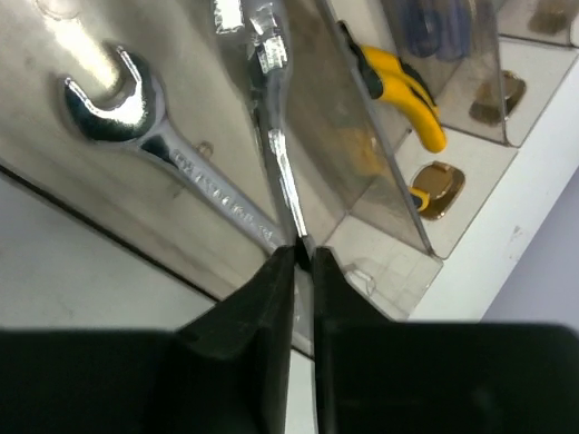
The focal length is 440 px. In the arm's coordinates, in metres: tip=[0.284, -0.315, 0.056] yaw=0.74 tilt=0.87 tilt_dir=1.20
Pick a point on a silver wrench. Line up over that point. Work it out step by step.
Silver wrench: at (270, 136)
Going straight down, the gripper lands at: (208, 201)
Gap right in the image ≈ -0.007 m (measured in the arm's xy plane; from this camera angle, the point appears right of the landing spot)
Gap up in the image ≈ 0.044 m
Image right, in the arm's axes = (cos(yaw), sin(yaw)) = (cos(0.74), sin(0.74)) = (0.738, 0.674)
Image up, in the arm's axes = (-sin(yaw), cos(yaw)) = (-0.674, 0.738)
Move = gap right × image right + gap up × image up = -0.007 × (0.738, 0.674) + 0.044 × (-0.674, 0.738) = (-0.035, 0.028) m
Goal = tip + move = (0.284, -0.315) + (-0.035, 0.028) = (0.249, -0.287) m
Distance to move = √((-0.035)² + 0.028²) = 0.045 m
Lined up to begin with (within 0.02 m)? 0.045 ≥ 0.02, so no
